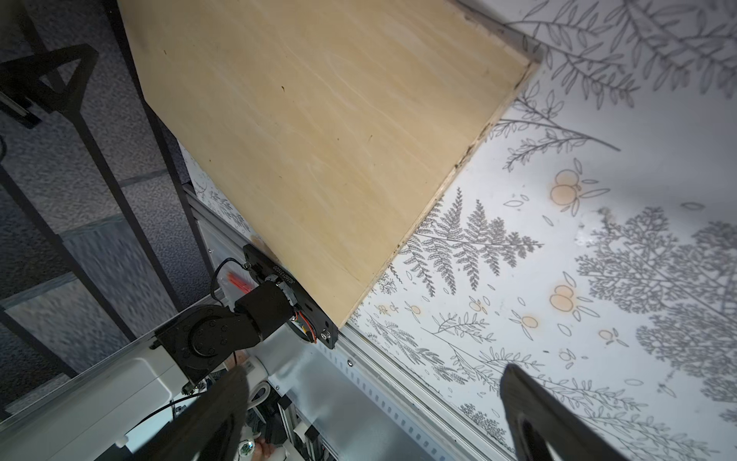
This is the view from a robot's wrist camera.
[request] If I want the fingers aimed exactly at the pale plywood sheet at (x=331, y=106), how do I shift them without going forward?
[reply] 31 mm left, 81 mm up
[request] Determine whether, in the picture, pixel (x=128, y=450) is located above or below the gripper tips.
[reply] below
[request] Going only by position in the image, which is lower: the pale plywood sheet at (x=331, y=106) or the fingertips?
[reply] the fingertips
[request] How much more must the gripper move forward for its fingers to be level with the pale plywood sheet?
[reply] 138 mm
